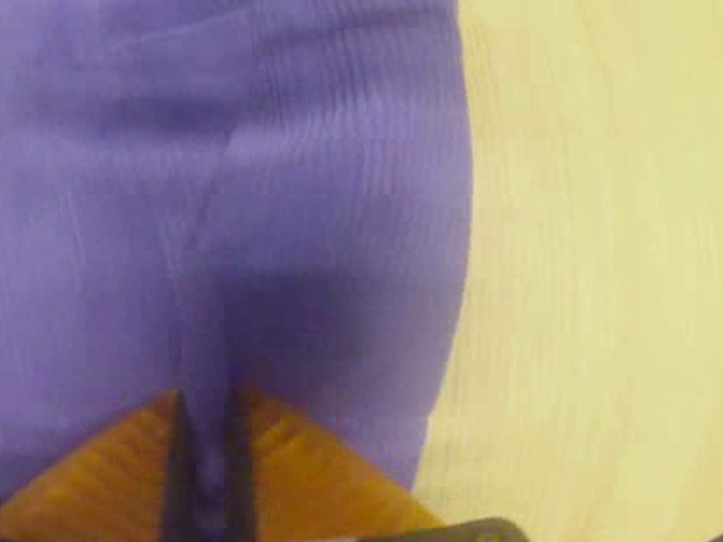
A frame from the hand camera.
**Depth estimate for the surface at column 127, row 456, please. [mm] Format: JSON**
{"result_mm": 105}

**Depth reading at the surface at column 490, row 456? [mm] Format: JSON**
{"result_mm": 148}

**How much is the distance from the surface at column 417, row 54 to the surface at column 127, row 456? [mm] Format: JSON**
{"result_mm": 127}

